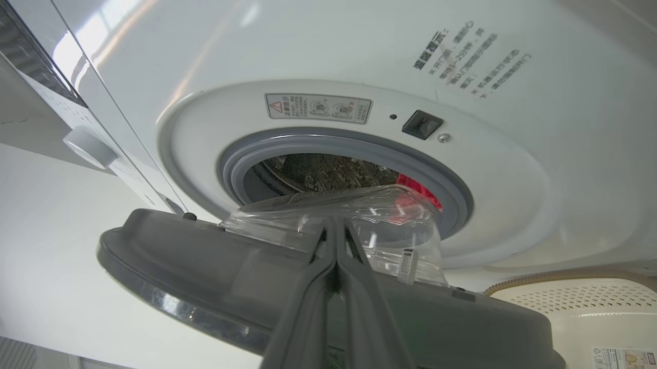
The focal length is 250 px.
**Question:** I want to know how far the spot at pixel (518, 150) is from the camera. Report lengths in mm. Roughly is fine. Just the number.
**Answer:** 181

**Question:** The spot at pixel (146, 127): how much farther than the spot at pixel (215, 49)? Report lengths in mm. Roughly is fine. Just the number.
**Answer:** 95

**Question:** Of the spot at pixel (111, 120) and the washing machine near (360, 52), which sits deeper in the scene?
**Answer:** spot at pixel (111, 120)

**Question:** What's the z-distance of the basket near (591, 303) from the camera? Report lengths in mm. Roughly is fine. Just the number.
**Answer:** 396

